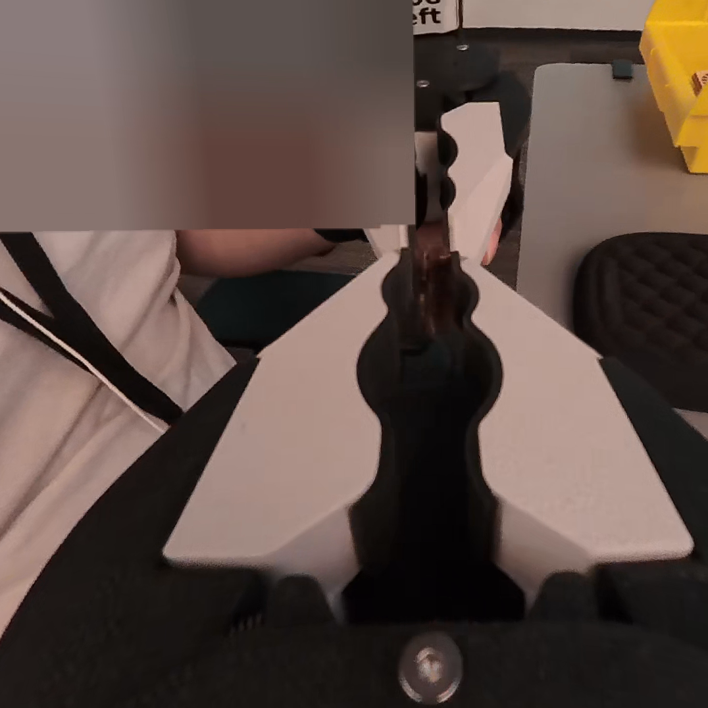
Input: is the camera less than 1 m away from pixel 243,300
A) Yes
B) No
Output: A
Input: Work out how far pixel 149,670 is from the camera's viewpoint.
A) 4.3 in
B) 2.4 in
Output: B
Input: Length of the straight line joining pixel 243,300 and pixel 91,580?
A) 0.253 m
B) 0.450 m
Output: B
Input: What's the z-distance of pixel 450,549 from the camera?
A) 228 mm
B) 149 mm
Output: A
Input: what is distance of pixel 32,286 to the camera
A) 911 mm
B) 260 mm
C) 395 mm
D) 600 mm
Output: B
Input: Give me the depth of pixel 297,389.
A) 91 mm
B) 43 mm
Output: A
